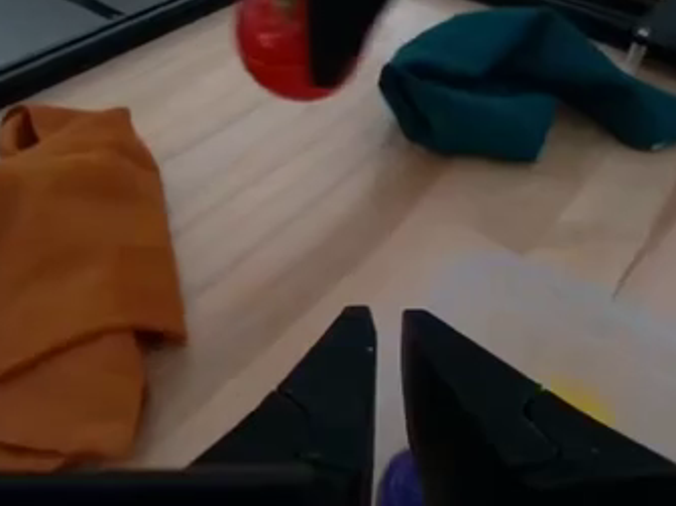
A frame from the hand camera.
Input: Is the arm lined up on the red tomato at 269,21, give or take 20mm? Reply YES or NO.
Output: NO
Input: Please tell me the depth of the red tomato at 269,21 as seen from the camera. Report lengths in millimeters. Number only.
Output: 249
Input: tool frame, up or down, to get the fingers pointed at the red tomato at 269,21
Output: up
